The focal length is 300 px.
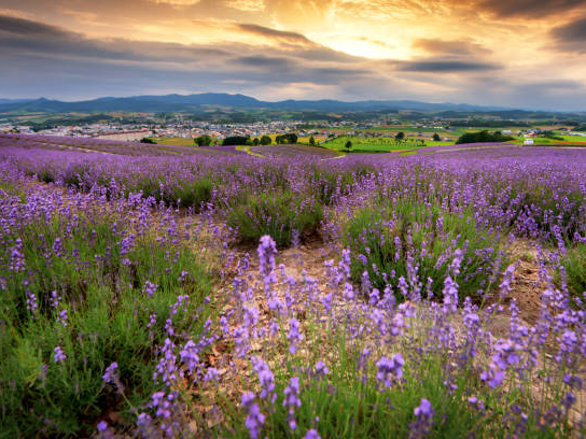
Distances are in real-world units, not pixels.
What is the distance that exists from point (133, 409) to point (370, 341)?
5.50 feet

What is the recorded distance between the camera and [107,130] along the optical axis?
228ft

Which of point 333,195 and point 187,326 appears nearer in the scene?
point 187,326

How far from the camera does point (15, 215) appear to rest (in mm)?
3435

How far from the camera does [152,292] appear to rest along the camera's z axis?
2.34 metres

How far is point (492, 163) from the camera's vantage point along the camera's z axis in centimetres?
793

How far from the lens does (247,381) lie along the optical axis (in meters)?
2.13

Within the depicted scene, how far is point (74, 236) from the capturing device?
3.60 m

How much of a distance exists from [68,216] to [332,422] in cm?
360

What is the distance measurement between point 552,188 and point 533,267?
216 centimetres

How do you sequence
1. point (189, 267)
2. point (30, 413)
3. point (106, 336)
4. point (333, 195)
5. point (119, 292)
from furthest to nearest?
point (333, 195) → point (189, 267) → point (119, 292) → point (106, 336) → point (30, 413)

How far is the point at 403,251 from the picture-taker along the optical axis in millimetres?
3530

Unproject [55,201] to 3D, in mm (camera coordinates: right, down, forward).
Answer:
(-3267, -246, 4328)

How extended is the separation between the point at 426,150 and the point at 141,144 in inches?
874

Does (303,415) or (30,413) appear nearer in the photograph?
(303,415)

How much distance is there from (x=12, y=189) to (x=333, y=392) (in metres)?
6.30

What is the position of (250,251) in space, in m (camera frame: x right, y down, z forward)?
(-0.63, 0.47, 4.56)

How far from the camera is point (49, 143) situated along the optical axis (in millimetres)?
18412

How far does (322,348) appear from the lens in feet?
7.54

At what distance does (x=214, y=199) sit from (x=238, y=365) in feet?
12.1

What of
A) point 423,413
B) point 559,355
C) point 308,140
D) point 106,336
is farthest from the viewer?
point 308,140

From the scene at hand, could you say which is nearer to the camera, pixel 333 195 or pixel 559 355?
pixel 559 355

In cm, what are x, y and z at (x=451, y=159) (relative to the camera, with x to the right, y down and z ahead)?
(531, -200, 988)
